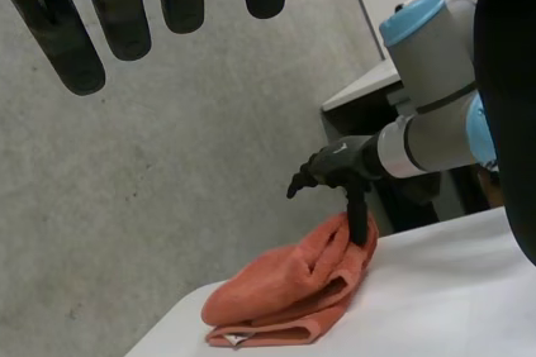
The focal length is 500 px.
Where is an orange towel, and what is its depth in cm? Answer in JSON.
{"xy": [287, 299], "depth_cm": 56.9}
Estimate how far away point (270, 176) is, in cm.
133.2
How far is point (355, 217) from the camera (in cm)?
63.2
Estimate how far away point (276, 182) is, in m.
1.350
